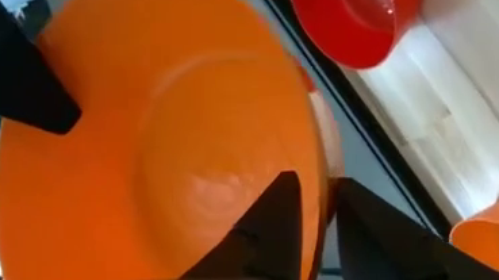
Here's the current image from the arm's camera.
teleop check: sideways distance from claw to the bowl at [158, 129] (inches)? 2.1 in to the left
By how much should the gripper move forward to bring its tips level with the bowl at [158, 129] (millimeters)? Approximately 48 mm
